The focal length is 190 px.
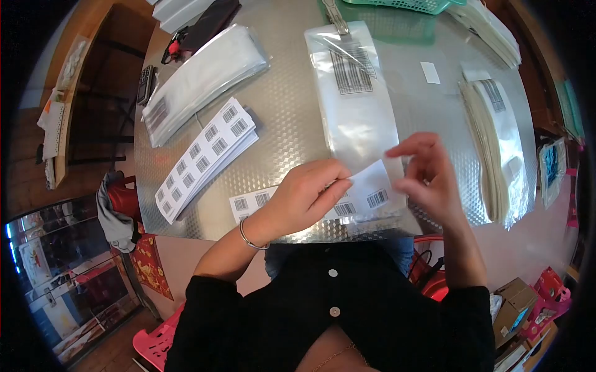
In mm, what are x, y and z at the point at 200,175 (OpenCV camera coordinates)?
(-170, -30, 297)

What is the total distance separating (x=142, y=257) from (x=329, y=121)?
176.7 centimetres

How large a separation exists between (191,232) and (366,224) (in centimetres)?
178.2

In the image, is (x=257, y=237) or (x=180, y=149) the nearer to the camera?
(x=257, y=237)

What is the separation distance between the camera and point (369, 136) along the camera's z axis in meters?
0.263

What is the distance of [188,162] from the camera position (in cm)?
29.4

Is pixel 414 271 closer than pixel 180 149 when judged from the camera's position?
No

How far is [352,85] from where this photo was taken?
25.2 centimetres

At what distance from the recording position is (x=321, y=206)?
0.207 meters

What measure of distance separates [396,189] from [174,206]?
1.230 feet

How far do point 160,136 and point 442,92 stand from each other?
0.547m

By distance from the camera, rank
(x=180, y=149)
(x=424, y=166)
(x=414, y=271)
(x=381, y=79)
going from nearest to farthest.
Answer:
1. (x=424, y=166)
2. (x=381, y=79)
3. (x=180, y=149)
4. (x=414, y=271)

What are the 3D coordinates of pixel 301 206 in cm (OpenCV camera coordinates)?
(0.2, 1.4, 19.9)

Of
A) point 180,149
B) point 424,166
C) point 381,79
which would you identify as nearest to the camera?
point 424,166

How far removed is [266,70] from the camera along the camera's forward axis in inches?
11.20

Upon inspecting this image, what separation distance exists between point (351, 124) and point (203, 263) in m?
0.324

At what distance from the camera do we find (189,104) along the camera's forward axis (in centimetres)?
27.8

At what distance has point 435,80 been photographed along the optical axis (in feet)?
0.751

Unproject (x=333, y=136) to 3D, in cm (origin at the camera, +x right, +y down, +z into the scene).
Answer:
(5.1, -8.3, 27.0)

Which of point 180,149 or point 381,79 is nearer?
point 381,79

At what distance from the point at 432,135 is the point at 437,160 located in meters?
0.028

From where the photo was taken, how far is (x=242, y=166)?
104.8 centimetres

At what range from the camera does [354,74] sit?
246mm
